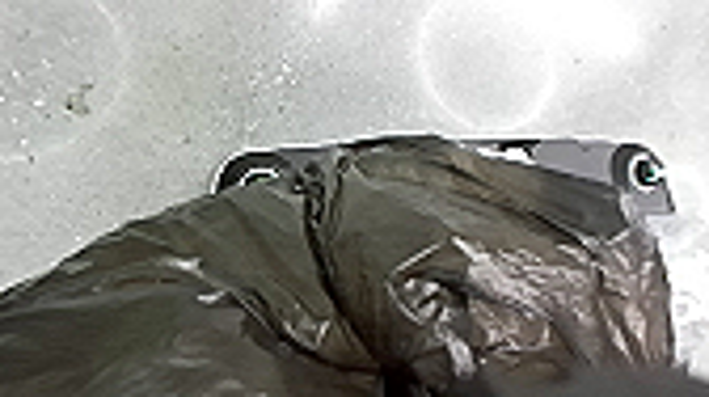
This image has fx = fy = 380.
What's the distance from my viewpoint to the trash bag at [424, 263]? about 11.7cm
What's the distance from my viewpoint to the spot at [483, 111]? about 94.4cm
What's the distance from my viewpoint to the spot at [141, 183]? about 69.8cm
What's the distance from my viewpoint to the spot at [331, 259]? about 12.8cm
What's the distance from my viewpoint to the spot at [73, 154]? about 66.7cm
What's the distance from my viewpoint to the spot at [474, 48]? about 89.1cm
